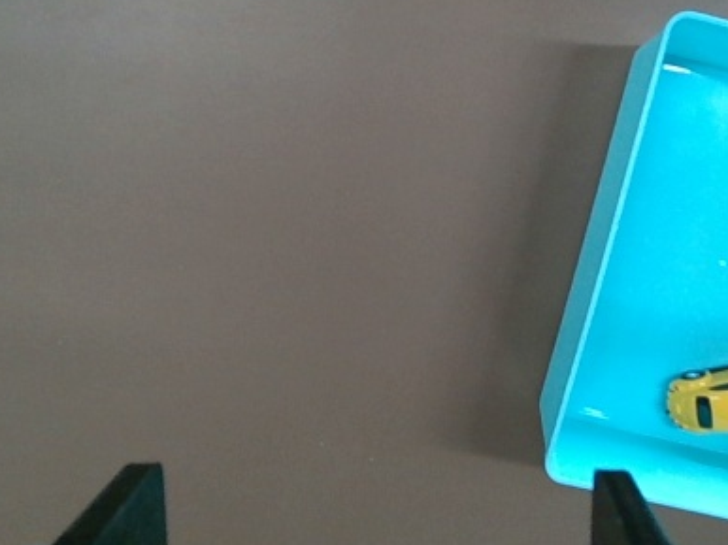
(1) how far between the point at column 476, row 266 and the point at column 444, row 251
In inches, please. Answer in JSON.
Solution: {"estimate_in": 1.1}
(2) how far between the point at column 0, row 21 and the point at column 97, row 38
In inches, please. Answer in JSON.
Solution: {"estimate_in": 2.9}
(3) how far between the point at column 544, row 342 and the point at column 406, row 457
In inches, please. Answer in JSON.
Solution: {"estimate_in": 5.8}
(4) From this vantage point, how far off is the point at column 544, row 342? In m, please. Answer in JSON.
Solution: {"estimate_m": 0.579}
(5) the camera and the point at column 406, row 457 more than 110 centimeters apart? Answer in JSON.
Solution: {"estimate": false}
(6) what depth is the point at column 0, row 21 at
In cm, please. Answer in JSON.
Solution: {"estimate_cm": 56.4}
